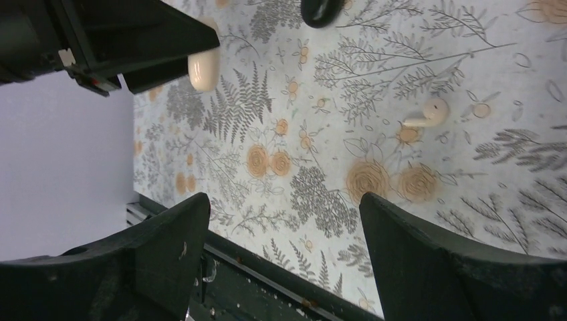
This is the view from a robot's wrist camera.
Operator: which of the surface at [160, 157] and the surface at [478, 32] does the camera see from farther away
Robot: The surface at [160, 157]
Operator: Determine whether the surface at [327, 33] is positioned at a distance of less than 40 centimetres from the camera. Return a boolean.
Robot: True
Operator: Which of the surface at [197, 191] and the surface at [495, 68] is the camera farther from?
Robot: The surface at [197, 191]
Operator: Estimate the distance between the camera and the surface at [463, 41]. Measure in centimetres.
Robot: 18.9 centimetres
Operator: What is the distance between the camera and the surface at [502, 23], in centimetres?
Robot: 17.4 centimetres
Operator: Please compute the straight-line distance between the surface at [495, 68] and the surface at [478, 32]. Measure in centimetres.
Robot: 2.7 centimetres
